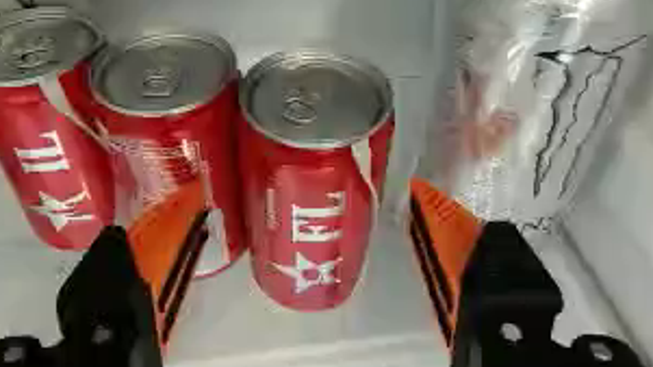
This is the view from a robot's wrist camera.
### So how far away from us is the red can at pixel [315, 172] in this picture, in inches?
~6.7 inches

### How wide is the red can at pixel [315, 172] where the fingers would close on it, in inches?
~1.9 inches

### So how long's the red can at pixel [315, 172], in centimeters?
~10.7 centimeters

